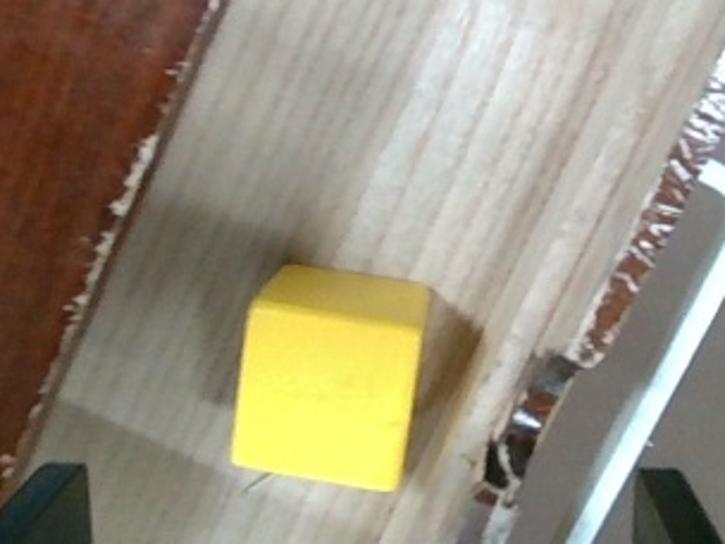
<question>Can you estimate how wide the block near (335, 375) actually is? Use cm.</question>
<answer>5.0 cm.</answer>
